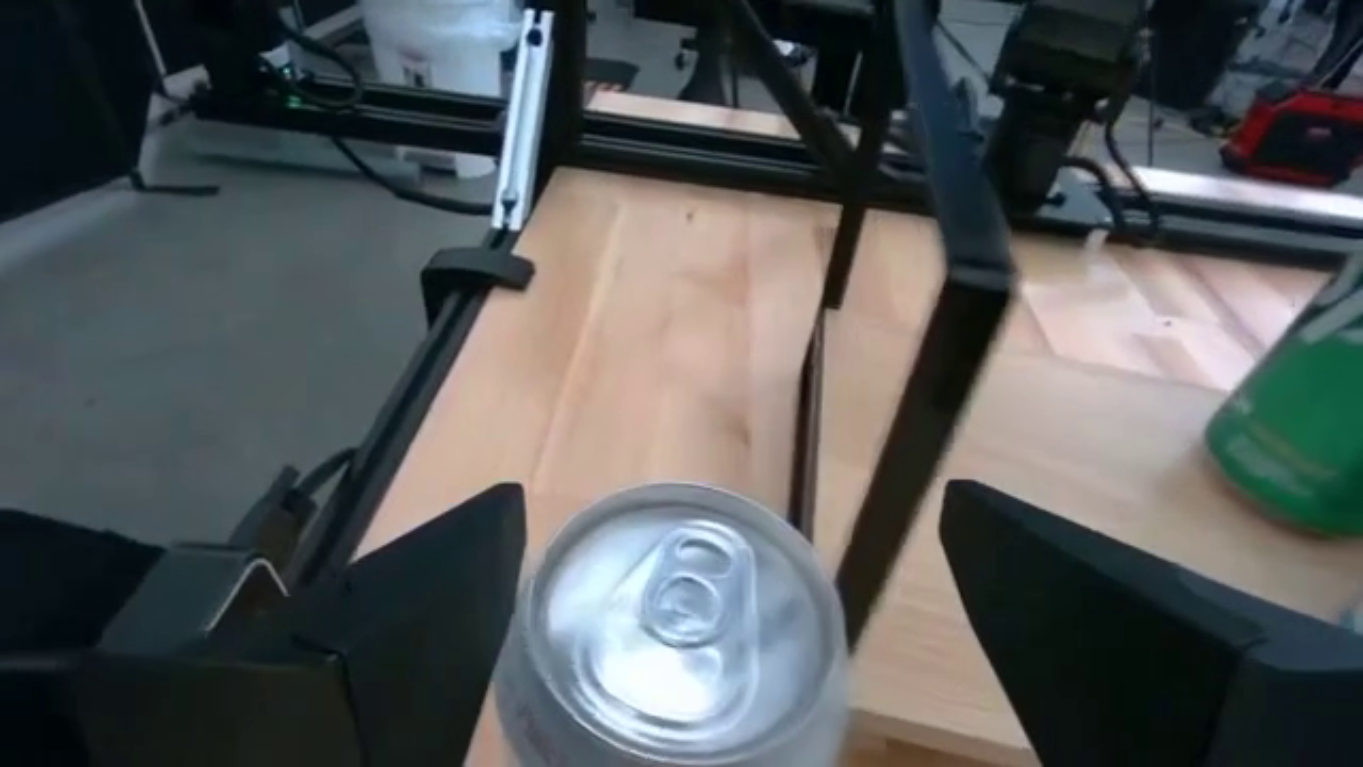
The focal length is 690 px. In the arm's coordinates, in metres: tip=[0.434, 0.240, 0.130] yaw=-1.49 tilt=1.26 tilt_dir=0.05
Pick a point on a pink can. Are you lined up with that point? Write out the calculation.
Pink can: pixel (671, 640)
Going straight down, the gripper lands at: (725, 582)
Gap right in the picture ≈ -0.010 m
Gap up in the picture ≈ -0.012 m
Picture right, in the arm's axes = (cos(yaw), sin(yaw)) = (cos(-1.49), sin(-1.49)) = (0.081, -0.997)
Picture up, in the arm's axes = (-sin(yaw), cos(yaw)) = (0.997, 0.081)
Move = gap right × picture right + gap up × picture up = -0.010 × (0.081, -0.997) + (-0.012) × (0.997, 0.081) = (-0.013, 0.009) m
Target = tip + move = (0.434, 0.240) + (-0.013, 0.009) = (0.421, 0.249) m
Length of the move = √((-0.013)² + 0.009²) = 0.016 m
Lined up (within 0.02 m)? 0.016 < 0.02, so yes
